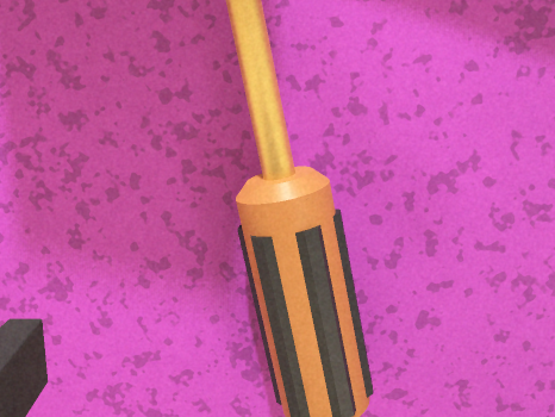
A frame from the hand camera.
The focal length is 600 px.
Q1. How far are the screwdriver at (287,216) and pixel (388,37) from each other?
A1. 4.7cm.

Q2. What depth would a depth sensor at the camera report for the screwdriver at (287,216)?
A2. 12.1cm.

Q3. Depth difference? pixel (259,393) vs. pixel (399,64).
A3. 2.1cm.

